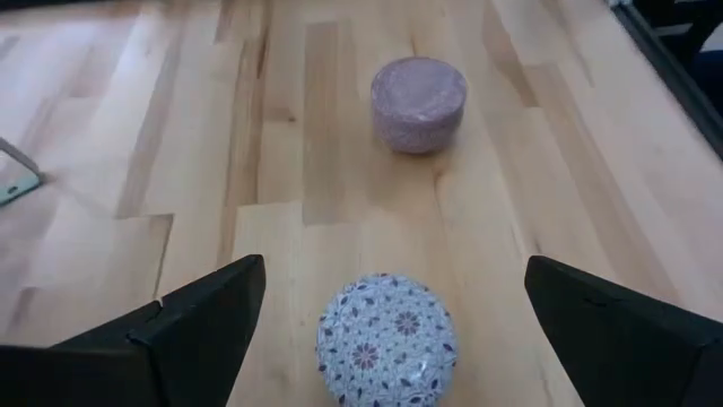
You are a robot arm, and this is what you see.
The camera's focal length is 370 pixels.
how wide is the pink-patterned puck, more than 4 in? Return a boolean.
False
please estimate depth for the pink-patterned puck
Roughly is fine. Tell me briefly.
It's 9 in away.
